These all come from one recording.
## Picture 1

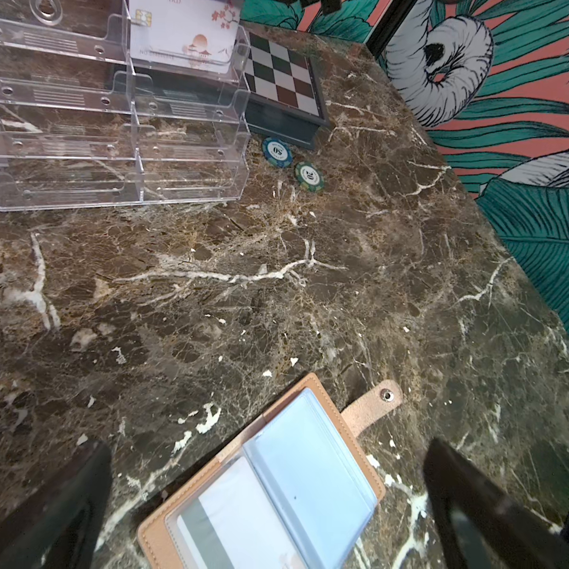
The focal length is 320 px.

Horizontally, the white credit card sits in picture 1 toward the left.
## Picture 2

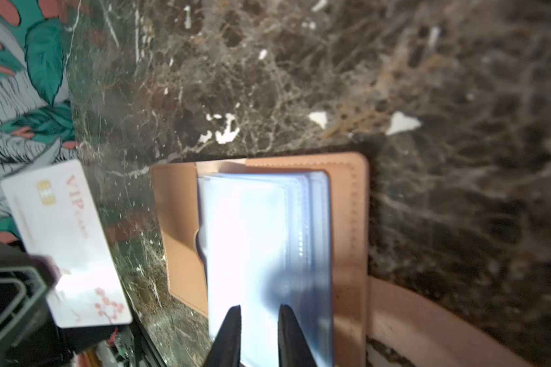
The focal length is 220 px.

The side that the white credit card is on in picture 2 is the left.
